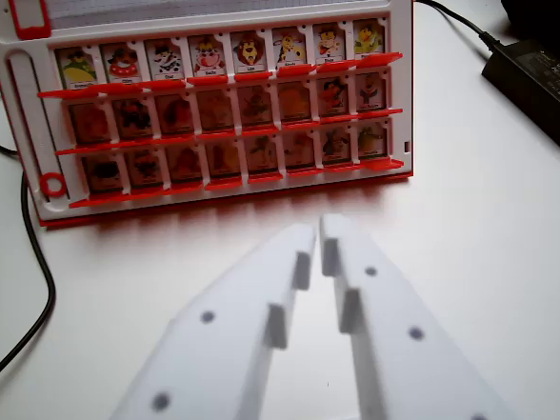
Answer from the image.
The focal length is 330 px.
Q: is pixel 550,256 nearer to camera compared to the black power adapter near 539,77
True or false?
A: True.
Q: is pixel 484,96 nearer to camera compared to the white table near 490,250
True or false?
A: False.
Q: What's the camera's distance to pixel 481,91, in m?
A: 0.338 metres.
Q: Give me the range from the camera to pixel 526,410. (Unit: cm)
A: 20.3 centimetres.
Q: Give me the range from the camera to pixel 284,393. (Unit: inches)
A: 8.3 inches.
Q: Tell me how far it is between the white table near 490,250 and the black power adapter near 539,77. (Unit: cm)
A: 18.6 centimetres.
